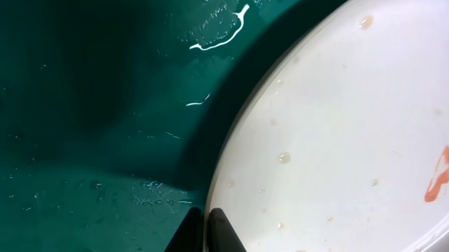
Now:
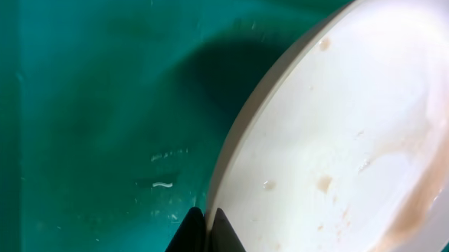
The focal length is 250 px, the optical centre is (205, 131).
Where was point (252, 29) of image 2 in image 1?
out of view
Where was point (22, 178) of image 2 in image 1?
out of view
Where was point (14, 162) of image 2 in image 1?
out of view
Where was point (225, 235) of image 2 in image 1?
on the gripper
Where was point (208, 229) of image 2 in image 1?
on the gripper
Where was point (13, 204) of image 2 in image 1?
out of view
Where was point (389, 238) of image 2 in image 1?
out of view
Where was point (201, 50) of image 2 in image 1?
out of view
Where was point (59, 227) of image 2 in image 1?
out of view
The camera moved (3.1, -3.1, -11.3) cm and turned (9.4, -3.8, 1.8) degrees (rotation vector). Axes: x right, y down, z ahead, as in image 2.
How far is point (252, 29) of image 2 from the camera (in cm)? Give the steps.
Same point in image 1: out of view, so can't triangulate
Depth by eye ≈ 19.2 cm
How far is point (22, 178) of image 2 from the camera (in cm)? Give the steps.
Same point in image 1: out of view, so can't triangulate
Depth by eye ≈ 18.8 cm
